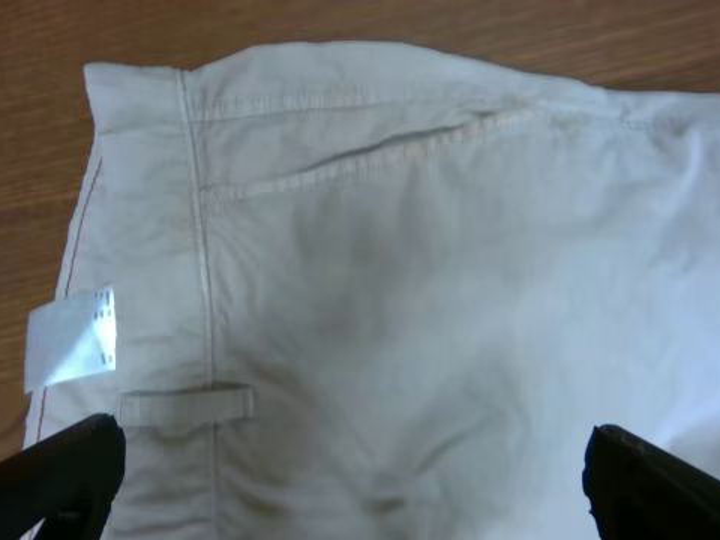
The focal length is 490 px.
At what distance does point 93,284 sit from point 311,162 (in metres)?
0.109

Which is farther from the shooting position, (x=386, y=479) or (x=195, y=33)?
(x=195, y=33)

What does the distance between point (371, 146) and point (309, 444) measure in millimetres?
131

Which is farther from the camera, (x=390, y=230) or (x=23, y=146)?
(x=23, y=146)

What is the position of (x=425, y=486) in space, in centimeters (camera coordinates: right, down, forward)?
(2.6, 8.8, 19.7)

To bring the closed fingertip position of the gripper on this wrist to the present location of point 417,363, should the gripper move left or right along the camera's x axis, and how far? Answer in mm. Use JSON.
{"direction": "right", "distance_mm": 25}

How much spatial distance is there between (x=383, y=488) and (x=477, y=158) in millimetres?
143

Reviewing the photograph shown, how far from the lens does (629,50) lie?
258 mm

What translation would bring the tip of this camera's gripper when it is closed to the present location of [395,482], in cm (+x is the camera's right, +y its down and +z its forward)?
(1.6, 5.3, 10.3)

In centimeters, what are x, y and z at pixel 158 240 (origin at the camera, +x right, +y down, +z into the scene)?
(-8.8, -1.3, 21.1)

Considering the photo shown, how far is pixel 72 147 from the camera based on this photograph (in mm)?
259

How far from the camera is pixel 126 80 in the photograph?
21.0 cm

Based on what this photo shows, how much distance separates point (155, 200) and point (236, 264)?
0.046 m

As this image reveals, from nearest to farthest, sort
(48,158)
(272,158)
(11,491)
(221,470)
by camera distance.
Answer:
(11,491), (221,470), (272,158), (48,158)

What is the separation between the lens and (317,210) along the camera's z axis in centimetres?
21.3

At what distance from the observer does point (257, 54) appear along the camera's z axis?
9.04 inches

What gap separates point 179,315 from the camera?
0.207 meters

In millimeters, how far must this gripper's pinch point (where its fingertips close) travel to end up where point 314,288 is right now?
117

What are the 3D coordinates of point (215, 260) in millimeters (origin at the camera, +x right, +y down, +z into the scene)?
(-63, -4, 211)

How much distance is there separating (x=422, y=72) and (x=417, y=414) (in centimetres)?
15.6

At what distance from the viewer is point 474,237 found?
0.664 feet

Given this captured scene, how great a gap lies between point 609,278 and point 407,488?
119 mm

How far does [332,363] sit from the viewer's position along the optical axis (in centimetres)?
20.1

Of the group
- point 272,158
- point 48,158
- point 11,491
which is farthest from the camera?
point 48,158

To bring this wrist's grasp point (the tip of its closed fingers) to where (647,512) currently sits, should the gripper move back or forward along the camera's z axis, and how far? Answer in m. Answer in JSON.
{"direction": "back", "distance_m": 0.018}

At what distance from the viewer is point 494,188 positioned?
0.206m
